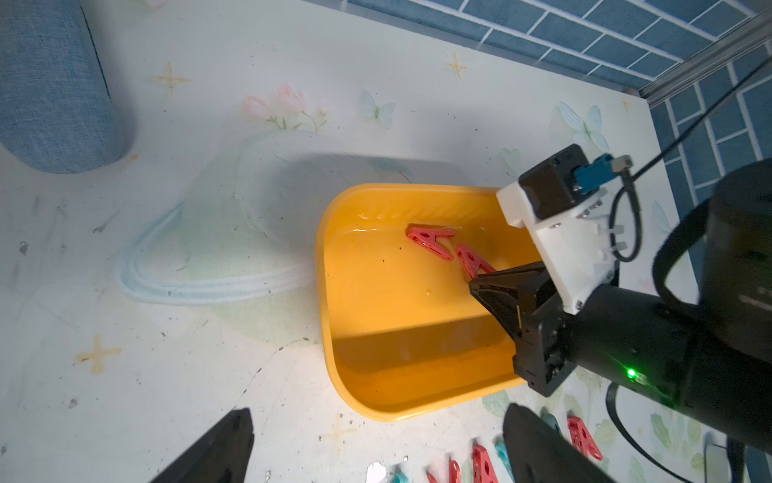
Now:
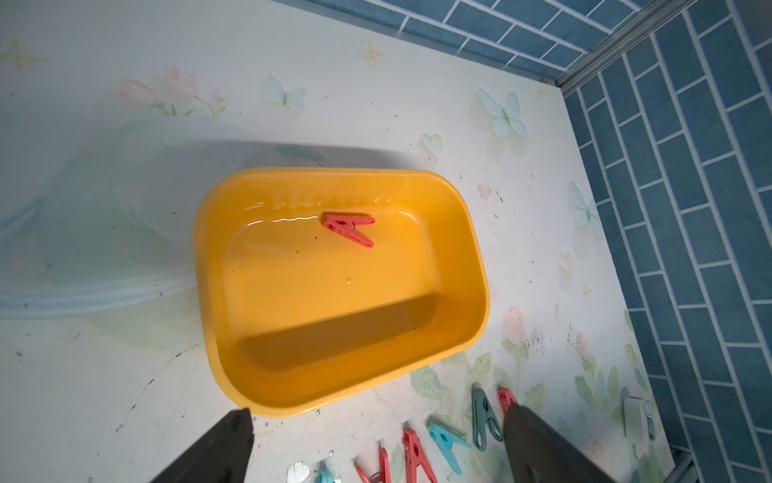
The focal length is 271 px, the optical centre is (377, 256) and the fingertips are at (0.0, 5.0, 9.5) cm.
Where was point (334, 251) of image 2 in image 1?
[416, 262]
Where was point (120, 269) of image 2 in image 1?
[238, 267]
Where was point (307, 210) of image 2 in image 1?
[395, 222]
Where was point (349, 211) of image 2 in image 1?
[431, 223]
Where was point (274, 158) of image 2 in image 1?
[366, 170]
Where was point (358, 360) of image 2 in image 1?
[435, 371]
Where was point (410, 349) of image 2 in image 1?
[486, 368]
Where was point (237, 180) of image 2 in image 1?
[348, 193]
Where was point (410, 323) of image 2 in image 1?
[483, 339]
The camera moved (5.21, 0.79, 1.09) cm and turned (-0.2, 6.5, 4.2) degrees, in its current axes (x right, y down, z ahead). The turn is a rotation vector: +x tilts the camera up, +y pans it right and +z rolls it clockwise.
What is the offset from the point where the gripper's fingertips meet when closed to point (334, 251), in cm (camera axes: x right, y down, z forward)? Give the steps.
In image 1: (416, 262)
Lens distortion: small
With the camera's turn undone = (416, 262) rotated by (0.2, -6.5, -4.2) degrees = (385, 259)
Disparity in x = 385 - 334 = 51 px
Pixels from centre = 385 - 377 = 8 px
Depth = (focal length · move right - pixels from centre · move ahead) / disparity = (271 · 5.21 - 8 · 1.09) / 51 = (1411.91 - 8.72) / 51 = 1403.19 / 51 = 27.5 cm
Right of the camera = (x - centre x) · depth / focal length = (334 - 377) · 27.5 / 271 = -4.4 cm
Down from the camera = (y - centre y) · depth / focal length = (251 - 256) · 27.5 / 271 = -0.5 cm
Offset = (right, down, depth) - fingertips = (-4.4, -0.5, 27.5) - (0.0, 5.0, 9.5) = (-4.4, -5.5, 18.0) cm
Would closing now pinch that exact spot? no
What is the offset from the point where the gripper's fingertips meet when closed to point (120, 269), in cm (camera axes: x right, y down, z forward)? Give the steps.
In image 1: (238, 267)
Lens distortion: small
With the camera's turn undone = (238, 267) rotated by (0.2, -6.5, -4.2) degrees = (198, 279)
Disparity in x = 198 - 120 = 78 px
Pixels from centre = 198 - 377 = -179 px
Depth = (focal length · move right - pixels from centre · move ahead) / disparity = (271 · 5.21 - (-179) · 1.09) / 78 = (1411.91 - (-195.11)) / 78 = 1607.02 / 78 = 20.6 cm
Right of the camera ≈ -19.7 cm
Down from the camera ≈ 0.8 cm
Offset = (right, down, depth) - fingertips = (-19.7, 0.8, 20.6) - (0.0, 5.0, 9.5) = (-19.7, -4.2, 11.1) cm
Would closing now pinch that exact spot? no
